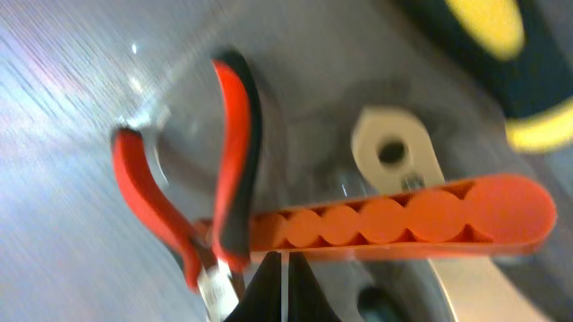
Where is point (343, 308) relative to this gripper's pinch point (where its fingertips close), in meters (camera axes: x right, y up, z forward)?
(0.027, -0.033, 0.037)

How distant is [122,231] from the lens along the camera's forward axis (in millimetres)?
158

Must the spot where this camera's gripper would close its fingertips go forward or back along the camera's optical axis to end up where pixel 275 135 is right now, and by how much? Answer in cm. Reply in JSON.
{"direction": "forward", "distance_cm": 3.3}

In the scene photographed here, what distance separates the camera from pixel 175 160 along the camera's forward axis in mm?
143

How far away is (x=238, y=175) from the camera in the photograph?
0.333 ft

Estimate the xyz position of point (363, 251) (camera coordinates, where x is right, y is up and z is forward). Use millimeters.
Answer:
(25, -28, 89)

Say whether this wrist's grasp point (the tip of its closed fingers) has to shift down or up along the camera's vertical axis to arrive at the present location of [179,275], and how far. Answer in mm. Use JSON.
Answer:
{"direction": "down", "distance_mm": 26}

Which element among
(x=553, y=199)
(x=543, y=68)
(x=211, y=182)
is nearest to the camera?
(x=543, y=68)

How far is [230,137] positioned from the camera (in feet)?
0.34

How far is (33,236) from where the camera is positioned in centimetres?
17.6

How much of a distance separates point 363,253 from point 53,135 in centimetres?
17.4

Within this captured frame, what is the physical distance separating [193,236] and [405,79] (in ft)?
0.33

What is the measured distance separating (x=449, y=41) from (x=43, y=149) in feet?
0.67

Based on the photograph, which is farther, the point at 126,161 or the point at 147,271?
the point at 147,271

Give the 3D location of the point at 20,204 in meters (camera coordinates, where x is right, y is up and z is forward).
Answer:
(-0.160, -0.027, 0.174)

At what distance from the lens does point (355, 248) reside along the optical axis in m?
0.09

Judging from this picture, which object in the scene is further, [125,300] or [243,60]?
[125,300]

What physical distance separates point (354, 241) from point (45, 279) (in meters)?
0.20

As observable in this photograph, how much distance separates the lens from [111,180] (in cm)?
15.4

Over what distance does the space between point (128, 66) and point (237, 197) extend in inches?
3.67

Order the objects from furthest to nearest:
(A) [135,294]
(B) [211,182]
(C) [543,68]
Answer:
(A) [135,294], (B) [211,182], (C) [543,68]

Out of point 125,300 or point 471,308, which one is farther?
point 125,300

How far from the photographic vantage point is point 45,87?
15.6 cm

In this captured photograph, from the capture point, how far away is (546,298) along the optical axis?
11.0cm

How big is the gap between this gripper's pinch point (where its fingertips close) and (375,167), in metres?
0.05

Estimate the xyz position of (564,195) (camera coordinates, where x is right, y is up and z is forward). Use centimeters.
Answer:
(10.1, -1.3, 10.3)

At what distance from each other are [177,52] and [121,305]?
0.476 ft
